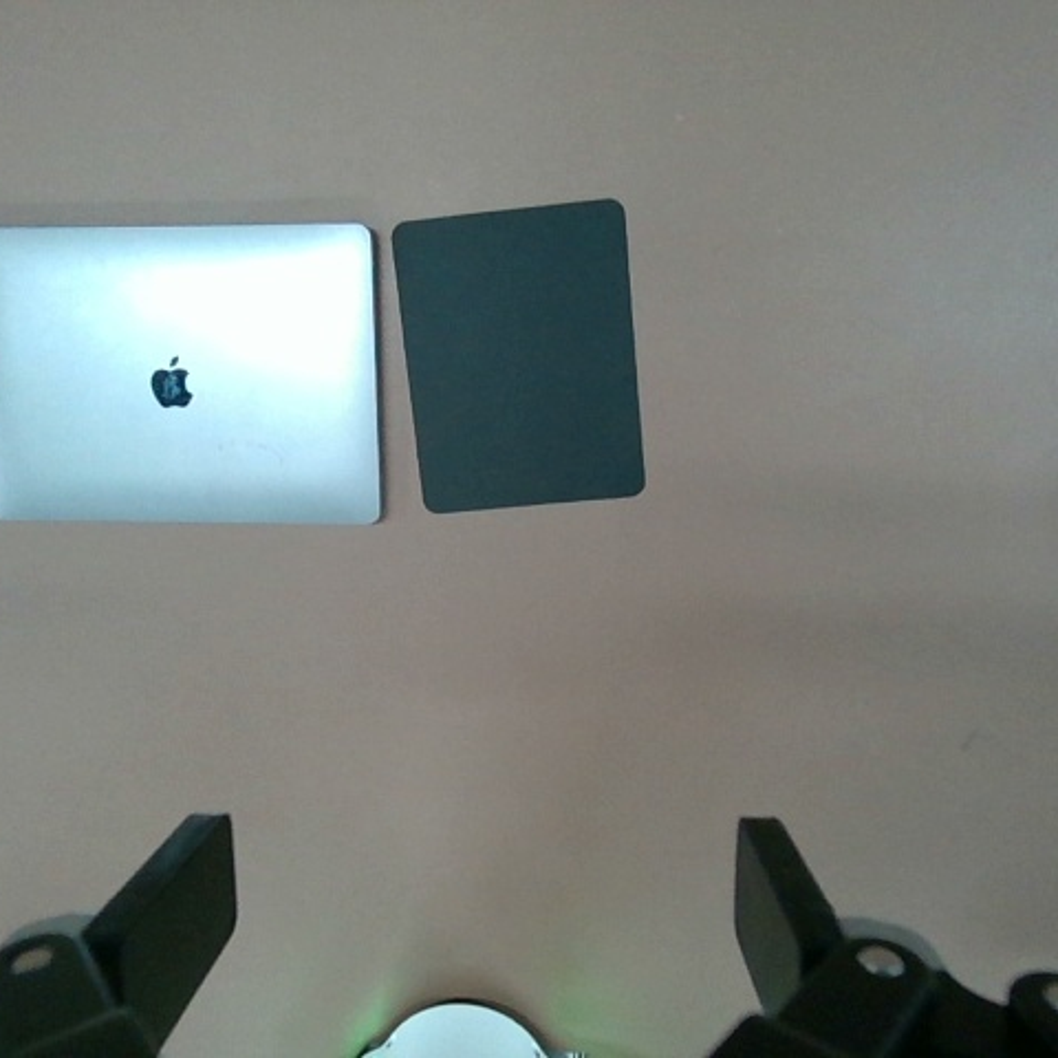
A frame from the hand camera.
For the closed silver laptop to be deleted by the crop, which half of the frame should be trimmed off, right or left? Left.
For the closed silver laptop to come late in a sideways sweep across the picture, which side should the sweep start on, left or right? Right.
